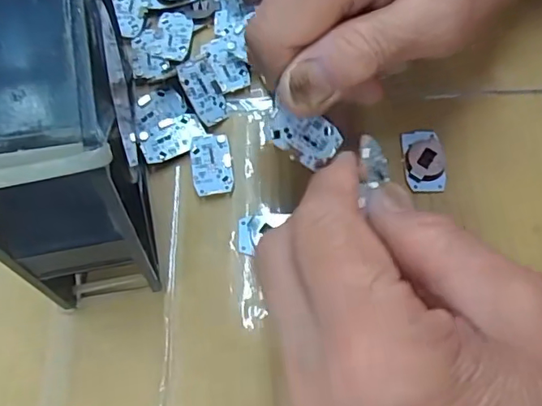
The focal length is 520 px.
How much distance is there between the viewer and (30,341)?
21.6 cm

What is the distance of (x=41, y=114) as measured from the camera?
0.13 m

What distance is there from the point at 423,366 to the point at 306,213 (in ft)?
0.18

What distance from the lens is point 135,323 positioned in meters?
0.22

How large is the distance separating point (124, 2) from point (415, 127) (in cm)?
16.1

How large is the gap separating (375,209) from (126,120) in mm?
127

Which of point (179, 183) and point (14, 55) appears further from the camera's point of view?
point (179, 183)

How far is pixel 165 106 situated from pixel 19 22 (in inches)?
4.71

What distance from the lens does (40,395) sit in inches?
8.16

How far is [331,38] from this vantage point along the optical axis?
17.6 cm

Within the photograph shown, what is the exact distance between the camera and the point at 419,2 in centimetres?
17.5

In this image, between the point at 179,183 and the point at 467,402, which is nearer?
the point at 467,402

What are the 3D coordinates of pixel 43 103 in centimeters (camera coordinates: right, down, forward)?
(-5.6, -2.5, 12.9)

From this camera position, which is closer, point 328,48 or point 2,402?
point 328,48

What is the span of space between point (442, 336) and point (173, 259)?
0.13 m

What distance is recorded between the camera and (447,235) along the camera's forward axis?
0.16 meters

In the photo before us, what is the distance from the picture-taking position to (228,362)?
0.674 feet

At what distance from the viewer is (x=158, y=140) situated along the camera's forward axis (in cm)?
24.0

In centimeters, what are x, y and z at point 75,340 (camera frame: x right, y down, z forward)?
(-8.1, 5.7, 21.5)

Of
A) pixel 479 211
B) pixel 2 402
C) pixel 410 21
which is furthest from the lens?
pixel 479 211

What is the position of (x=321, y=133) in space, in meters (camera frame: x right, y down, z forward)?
(0.019, -0.026, 0.194)

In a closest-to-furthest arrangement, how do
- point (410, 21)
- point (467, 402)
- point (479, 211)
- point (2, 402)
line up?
1. point (467, 402)
2. point (410, 21)
3. point (2, 402)
4. point (479, 211)

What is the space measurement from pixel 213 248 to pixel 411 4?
12.4 cm
